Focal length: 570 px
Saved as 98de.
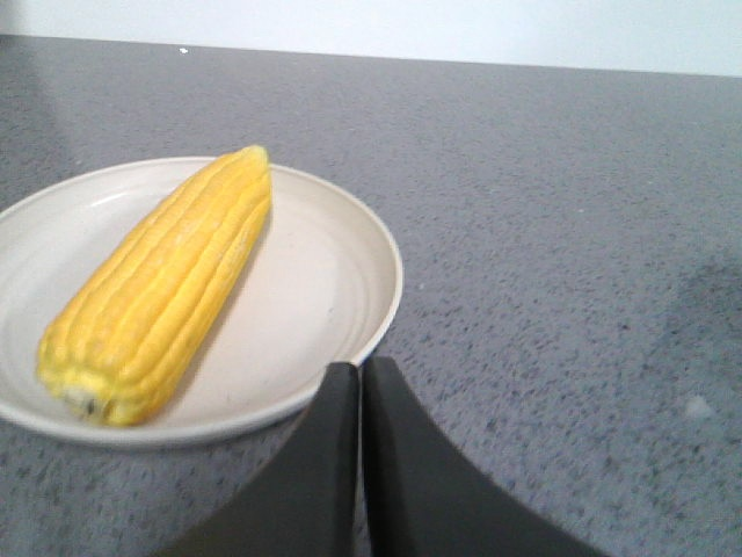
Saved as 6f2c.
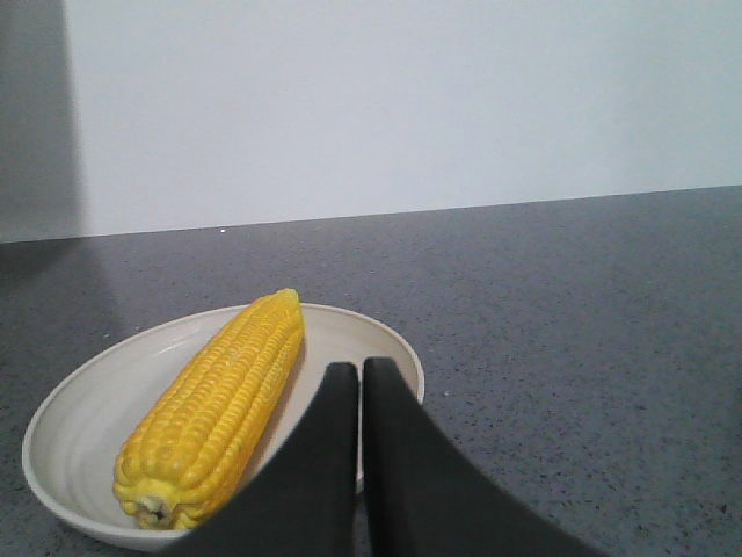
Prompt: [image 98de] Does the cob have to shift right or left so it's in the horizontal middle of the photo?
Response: Right.

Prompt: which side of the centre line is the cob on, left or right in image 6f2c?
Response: Left.

